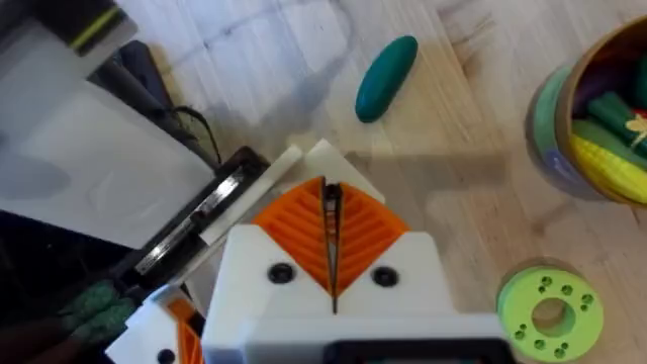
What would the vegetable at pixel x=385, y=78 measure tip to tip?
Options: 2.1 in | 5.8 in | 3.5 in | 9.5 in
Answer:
3.5 in
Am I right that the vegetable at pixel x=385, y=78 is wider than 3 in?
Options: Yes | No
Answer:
No
